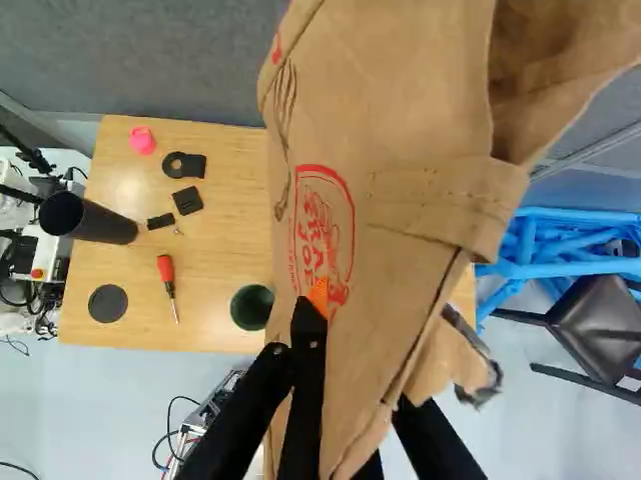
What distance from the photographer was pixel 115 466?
3.704 ft

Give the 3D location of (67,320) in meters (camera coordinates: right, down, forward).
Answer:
(-0.642, 0.173, 0.569)

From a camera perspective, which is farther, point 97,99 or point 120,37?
point 97,99

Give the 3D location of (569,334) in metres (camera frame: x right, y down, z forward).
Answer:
(0.980, 0.346, 0.957)

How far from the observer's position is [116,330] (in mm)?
577

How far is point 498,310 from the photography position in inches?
49.82

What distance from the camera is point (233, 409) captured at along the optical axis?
0.315 feet

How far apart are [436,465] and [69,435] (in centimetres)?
191.9

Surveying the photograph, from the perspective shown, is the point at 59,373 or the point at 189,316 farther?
the point at 59,373

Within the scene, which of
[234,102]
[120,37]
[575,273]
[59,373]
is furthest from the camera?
[59,373]

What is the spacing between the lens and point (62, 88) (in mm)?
588

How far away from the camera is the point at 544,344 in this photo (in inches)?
53.66

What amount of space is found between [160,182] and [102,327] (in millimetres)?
389

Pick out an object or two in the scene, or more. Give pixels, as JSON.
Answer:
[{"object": "bag", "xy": [401, 131]}]

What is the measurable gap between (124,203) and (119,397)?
1.165 m

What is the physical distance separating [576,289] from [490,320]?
17.82 inches

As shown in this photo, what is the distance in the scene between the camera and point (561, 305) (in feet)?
3.285

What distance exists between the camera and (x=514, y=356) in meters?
1.342
